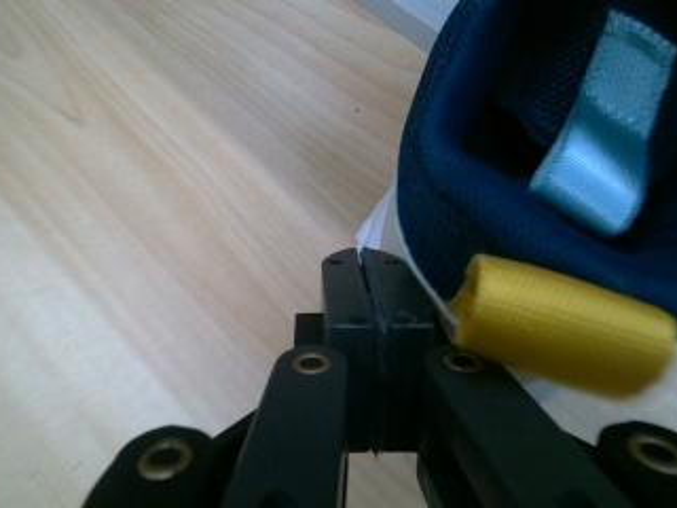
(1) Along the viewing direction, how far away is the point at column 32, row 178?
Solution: Somewhere near 0.177 metres.
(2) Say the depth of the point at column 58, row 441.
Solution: Roughly 0.146 metres from the viewpoint.
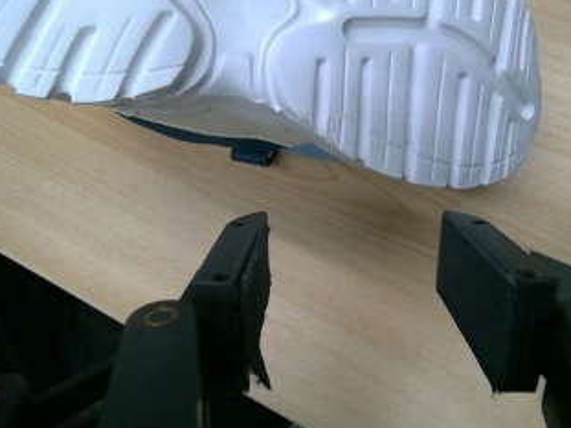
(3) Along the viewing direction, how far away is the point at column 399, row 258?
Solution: Somewhere near 0.193 metres.
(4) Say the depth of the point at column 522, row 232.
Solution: Roughly 0.181 metres from the viewpoint.
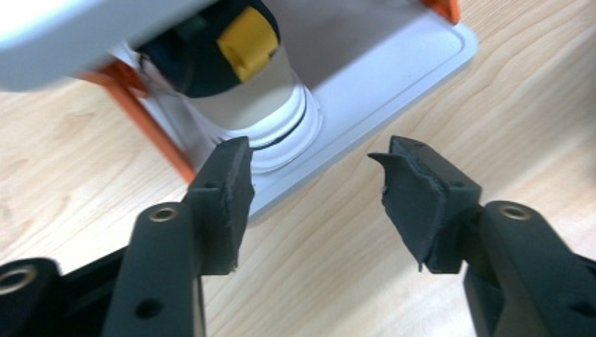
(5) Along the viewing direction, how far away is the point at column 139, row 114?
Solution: Somewhere near 0.175 metres.
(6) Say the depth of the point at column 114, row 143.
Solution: Roughly 0.254 metres from the viewpoint.
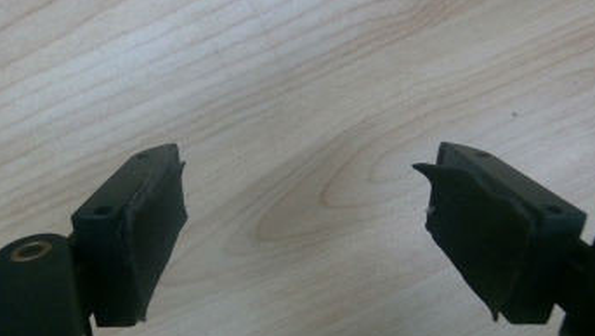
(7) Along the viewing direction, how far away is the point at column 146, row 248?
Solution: Somewhere near 0.081 metres.
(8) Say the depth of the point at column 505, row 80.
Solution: Roughly 0.158 metres from the viewpoint.
